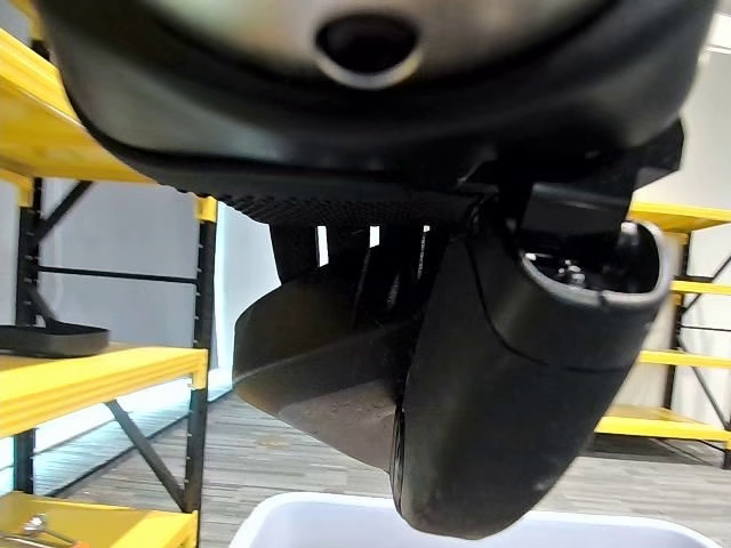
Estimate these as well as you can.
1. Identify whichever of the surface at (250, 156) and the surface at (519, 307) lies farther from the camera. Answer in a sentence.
Depth comparison of the surface at (250, 156) and the surface at (519, 307): the farther is the surface at (519, 307).
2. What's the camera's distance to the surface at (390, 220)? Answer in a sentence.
The range from the camera to the surface at (390, 220) is 3.7 inches.
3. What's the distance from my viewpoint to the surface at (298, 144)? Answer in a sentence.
The camera is separated from the surface at (298, 144) by 2.5 inches.
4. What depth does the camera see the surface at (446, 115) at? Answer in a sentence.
The z-distance from the camera to the surface at (446, 115) is 2.9 inches.
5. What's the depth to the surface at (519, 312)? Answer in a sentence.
In this image, the depth of the surface at (519, 312) is roughly 3.4 inches.
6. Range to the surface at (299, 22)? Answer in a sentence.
The camera is separated from the surface at (299, 22) by 1.9 inches.
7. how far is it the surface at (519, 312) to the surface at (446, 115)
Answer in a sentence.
The real-world distance between the surface at (519, 312) and the surface at (446, 115) is approximately 2.0 inches.
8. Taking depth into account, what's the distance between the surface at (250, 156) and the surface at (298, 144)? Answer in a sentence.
The surface at (250, 156) and the surface at (298, 144) are 0.4 inches apart.
